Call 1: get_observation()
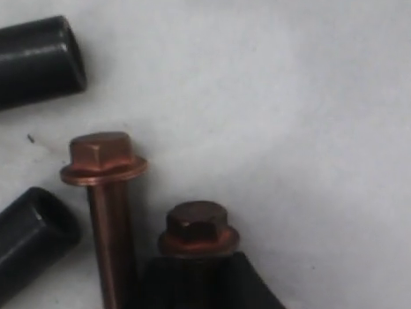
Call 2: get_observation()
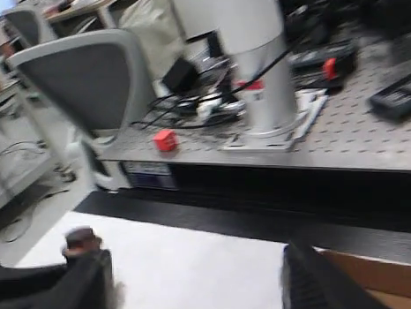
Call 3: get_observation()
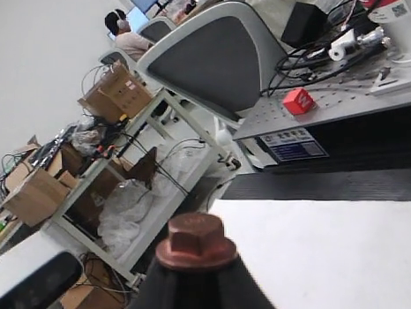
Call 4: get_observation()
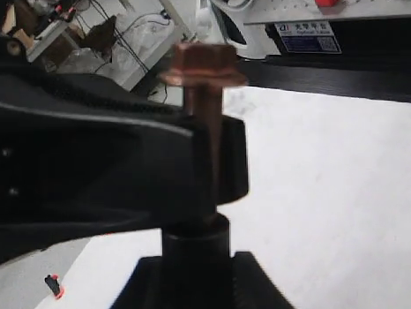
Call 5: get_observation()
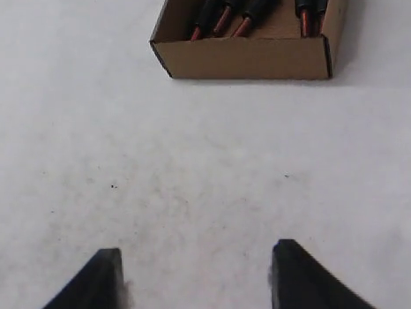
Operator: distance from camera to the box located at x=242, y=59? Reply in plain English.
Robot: The camera is 14.0 inches from the box located at x=242, y=59.
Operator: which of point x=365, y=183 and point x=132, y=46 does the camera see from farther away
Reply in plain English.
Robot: Point x=132, y=46 sits farther back.
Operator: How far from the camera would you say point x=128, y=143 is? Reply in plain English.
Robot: The camera is 15.2 inches from point x=128, y=143.
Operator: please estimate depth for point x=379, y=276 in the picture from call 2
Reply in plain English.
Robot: Around 19.5 inches.
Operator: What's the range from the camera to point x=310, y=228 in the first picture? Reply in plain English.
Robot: Somewhere near 4.7 inches.
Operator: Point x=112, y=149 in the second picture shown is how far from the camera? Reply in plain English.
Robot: Maybe 36.9 inches.
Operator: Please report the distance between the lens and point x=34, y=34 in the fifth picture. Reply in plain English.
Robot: Close to 20.3 inches.
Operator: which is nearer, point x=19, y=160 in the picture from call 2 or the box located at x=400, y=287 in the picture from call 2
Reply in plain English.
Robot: The closer one is the box located at x=400, y=287 in the picture from call 2.
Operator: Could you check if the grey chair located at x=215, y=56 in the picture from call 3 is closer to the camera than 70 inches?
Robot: yes
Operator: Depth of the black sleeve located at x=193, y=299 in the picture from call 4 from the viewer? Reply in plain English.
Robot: The black sleeve located at x=193, y=299 in the picture from call 4 sits about 4.0 inches away.
